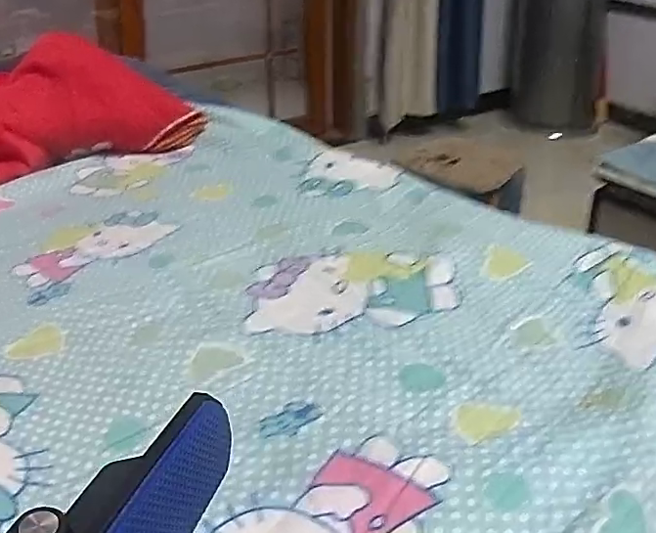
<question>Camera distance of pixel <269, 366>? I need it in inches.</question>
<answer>about 11.6 in</answer>
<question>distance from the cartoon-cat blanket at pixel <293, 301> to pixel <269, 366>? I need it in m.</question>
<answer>about 0.058 m</answer>
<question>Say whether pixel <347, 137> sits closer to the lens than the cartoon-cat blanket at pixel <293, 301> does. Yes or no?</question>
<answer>no</answer>
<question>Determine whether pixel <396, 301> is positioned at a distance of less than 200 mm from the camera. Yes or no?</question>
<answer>no</answer>
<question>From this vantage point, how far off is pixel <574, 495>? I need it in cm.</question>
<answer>about 19.9 cm</answer>
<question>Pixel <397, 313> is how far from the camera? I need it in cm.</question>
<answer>about 32.9 cm</answer>
